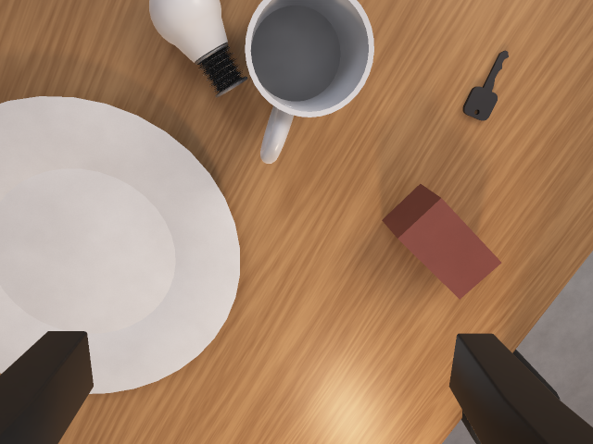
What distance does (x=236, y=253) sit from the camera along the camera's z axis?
13.61 inches

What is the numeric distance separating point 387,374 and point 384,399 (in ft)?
0.093

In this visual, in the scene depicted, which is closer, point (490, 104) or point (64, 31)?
point (64, 31)

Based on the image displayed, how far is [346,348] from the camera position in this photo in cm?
40.2

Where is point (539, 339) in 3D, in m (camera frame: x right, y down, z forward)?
(0.829, 0.399, 1.527)

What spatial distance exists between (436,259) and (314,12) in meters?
0.196

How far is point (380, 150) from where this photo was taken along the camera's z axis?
0.345 m

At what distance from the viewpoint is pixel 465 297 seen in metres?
0.396

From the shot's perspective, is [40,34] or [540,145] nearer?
[40,34]

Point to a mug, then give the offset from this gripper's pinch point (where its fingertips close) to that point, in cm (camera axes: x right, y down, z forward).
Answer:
(307, 60), offset (1.3, -15.0, 19.8)

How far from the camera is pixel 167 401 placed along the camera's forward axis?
1.319ft

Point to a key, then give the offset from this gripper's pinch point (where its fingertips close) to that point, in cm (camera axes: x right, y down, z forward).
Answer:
[485,93], offset (14.7, -13.2, 21.9)

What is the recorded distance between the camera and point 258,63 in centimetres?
31.3

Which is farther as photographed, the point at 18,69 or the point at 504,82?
the point at 504,82

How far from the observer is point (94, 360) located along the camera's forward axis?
36.9 centimetres

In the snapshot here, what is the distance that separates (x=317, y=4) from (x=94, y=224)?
22.3 cm

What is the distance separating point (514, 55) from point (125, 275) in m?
0.341

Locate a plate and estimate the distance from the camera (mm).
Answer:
[109, 240], 344 mm

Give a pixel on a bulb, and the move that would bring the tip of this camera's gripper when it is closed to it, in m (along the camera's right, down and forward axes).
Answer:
(198, 37), offset (-0.054, -0.149, 0.156)

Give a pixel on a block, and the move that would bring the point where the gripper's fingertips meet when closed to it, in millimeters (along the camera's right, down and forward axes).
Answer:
(441, 240), offset (112, -22, 212)

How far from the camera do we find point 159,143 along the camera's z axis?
12.37 inches

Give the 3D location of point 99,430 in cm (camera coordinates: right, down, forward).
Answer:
(-17.8, 18.9, 40.5)
